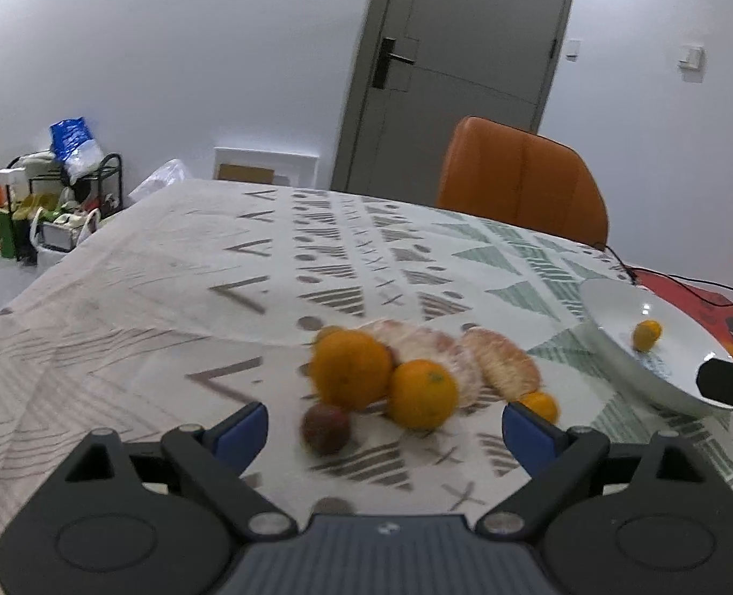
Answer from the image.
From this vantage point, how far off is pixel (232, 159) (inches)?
Approx. 63.4 inches.

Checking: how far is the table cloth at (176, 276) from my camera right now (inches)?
Approx. 11.4 inches.

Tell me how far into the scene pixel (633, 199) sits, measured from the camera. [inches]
Approx. 43.0 inches.

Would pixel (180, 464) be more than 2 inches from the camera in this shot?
Yes.

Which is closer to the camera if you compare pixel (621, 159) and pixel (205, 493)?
Pixel (205, 493).

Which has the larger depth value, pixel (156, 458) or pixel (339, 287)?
Pixel (339, 287).

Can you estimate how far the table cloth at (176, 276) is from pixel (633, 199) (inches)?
Approx. 53.2 inches.

